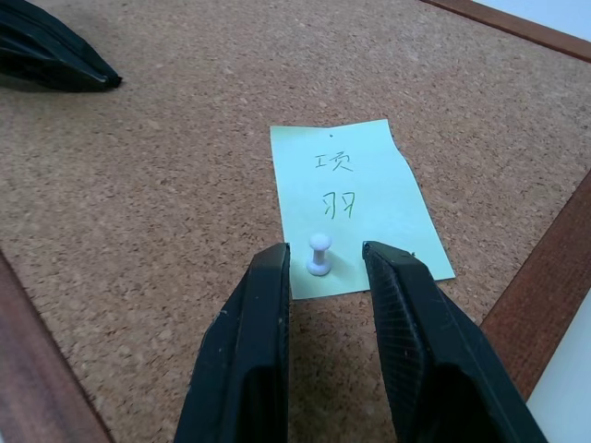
Input: I want the depth gap: how far behind the surface at <22, 289> is the surface at <564, 148>? (in centimetres)
Output: 3.9cm.
